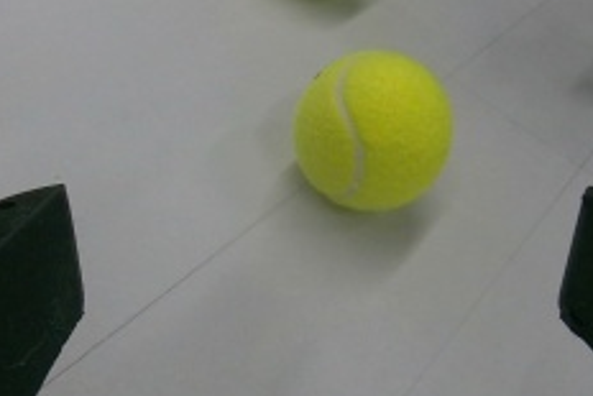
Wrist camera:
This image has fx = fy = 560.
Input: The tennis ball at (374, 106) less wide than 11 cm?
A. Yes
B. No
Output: A. Yes
